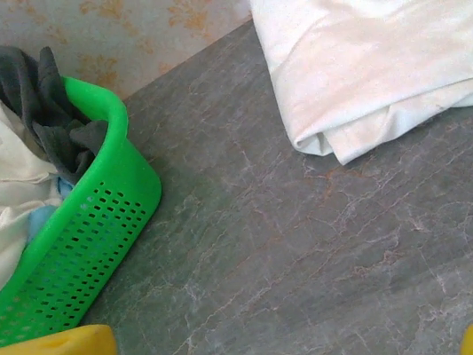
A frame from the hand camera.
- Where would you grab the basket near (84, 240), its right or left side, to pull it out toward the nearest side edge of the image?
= left
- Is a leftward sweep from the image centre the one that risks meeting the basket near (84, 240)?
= yes
